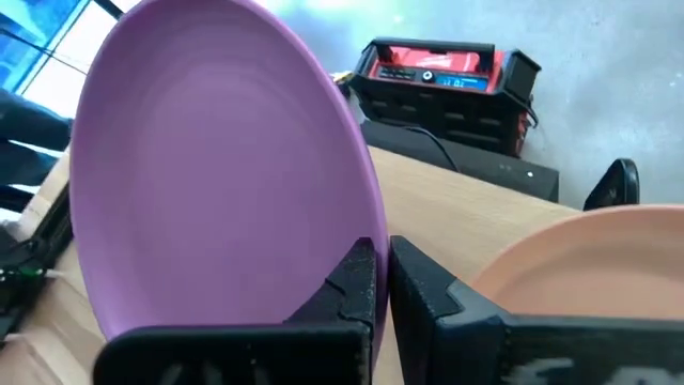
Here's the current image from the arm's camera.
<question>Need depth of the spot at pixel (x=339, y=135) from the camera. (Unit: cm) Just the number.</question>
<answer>11.7</answer>
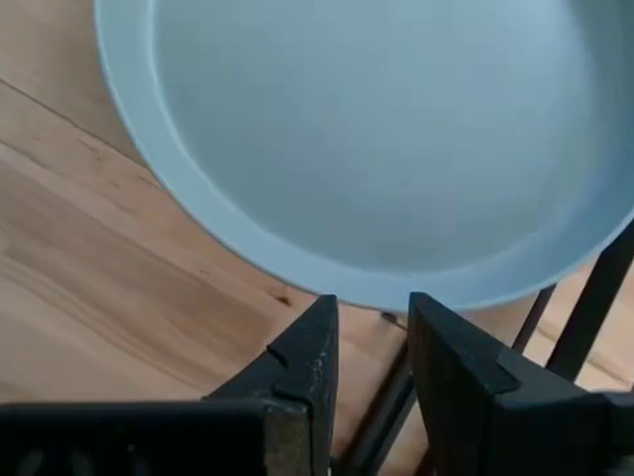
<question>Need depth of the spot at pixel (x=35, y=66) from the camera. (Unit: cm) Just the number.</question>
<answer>28.2</answer>
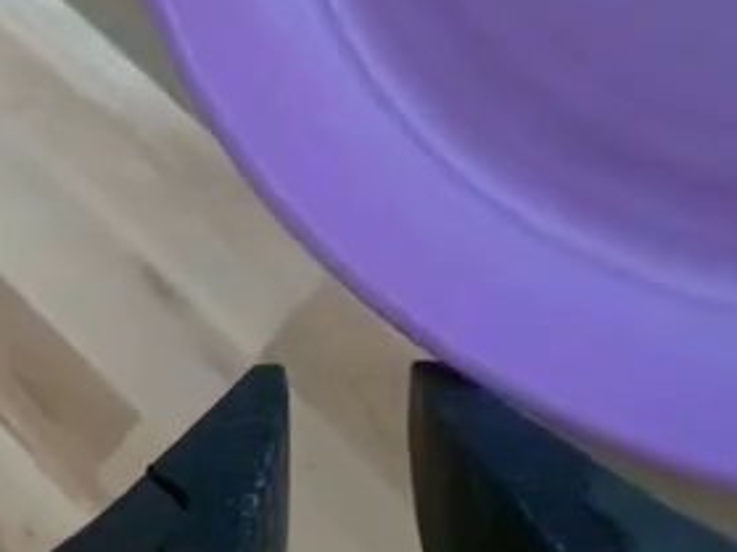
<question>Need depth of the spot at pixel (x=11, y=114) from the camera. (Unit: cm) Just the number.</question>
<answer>30.9</answer>
